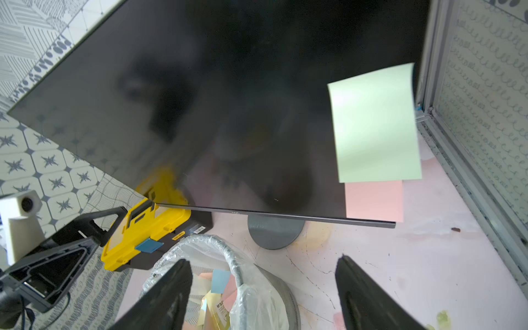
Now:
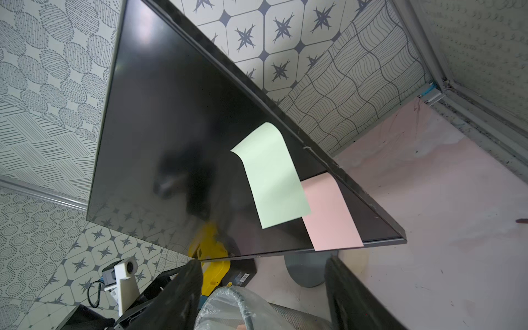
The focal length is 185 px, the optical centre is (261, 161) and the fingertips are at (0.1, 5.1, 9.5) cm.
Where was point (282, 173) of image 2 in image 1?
[399, 129]
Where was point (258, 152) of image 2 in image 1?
[367, 94]
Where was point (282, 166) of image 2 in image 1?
[399, 122]
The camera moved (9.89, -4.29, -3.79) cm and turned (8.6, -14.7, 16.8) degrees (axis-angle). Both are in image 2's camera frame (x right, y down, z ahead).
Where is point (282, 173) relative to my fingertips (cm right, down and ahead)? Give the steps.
In image 1: (399, 129)
Lens distortion: small
With the camera's turn undone = (399, 129) rotated by (-8.6, 14.7, -16.8) degrees = (468, 97)
Disparity in x = 468 − 282 = 186 px
Pixels from centre = 468 − 261 = 207 px
Depth = (focal length × move right − pixels from centre × move ahead) / disparity = (185 × 9.89 − 207 × (-3.79)) / 186 = (1829.65 − (-784.53)) / 186 = 2614.18 / 186 = 14.1 cm
Right of the camera = (x − centre x) × depth / focal length = (282 − 261) × 14.1 / 185 = 1.6 cm
Down from the camera = (y − centre y) × depth / focal length = (173 − 161) × 14.1 / 185 = 0.9 cm
From the fingertips = (right, down, depth) − fingertips = (1.6, 0.9, 14.1) − (0.1, 5.1, 9.5) = (1.5, -4.2, 4.6) cm
Would the fingertips close on that exact spot? no
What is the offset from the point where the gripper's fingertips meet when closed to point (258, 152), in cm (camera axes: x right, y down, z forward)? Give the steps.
In image 1: (367, 94)
Lens distortion: small
With the camera's turn undone = (367, 94) rotated by (-8.6, 14.7, -16.8) degrees = (407, 76)
Disparity in x = 407 − 258 = 149 px
Pixels from centre = 407 − 261 = 146 px
Depth = (focal length × move right − pixels from centre × move ahead) / disparity = (185 × 9.89 − 146 × (-3.79)) / 149 = (1829.65 − (-553.34)) / 149 = 2382.99 / 149 = 16.0 cm
Right of the camera = (x − centre x) × depth / focal length = (258 − 261) × 16.0 / 185 = -0.3 cm
Down from the camera = (y − centre y) × depth / focal length = (152 − 161) × 16.0 / 185 = -0.8 cm
From the fingertips = (right, down, depth) − fingertips = (-0.3, -0.8, 16.0) − (0.1, 5.1, 9.5) = (-0.4, -5.9, 6.5) cm
Would the fingertips close on that exact spot? no
